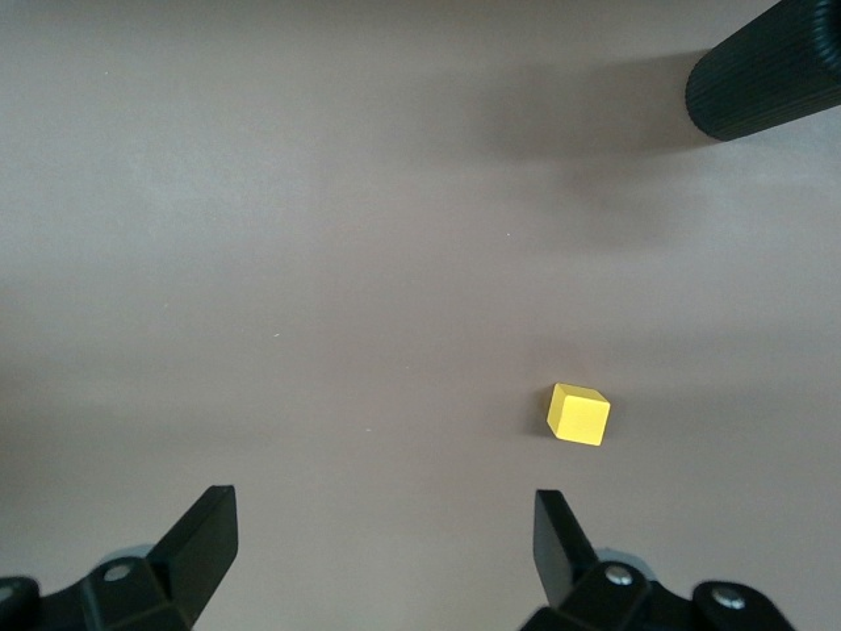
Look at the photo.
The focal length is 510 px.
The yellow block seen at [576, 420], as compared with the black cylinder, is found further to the left in the image.
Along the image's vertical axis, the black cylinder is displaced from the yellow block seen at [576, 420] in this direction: up.
